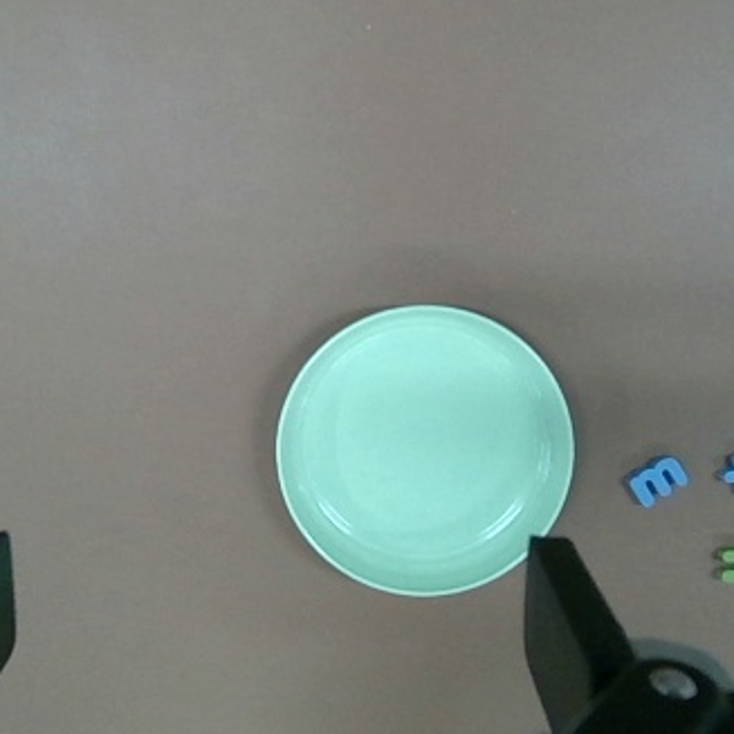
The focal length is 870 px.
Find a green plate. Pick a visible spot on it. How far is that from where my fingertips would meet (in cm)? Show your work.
Where the fingertips would meet: at (269, 585), depth: about 16.4 cm
Green plate: at (423, 436), depth: about 60.6 cm
Forward = object depth - fingertip depth = 60.6 - 16.4 = 44.2 cm
Right of the fingertips: about 7.9 cm
Down from the fingertips: about 6.3 cm
Distance = sqrt(forward^2 + right^2 + down^2) = sqrt(44.2^2 + 7.9^2 + 6.3^2) = 45.3 cm
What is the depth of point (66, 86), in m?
0.597
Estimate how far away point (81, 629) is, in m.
0.622
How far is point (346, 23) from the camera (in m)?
0.594
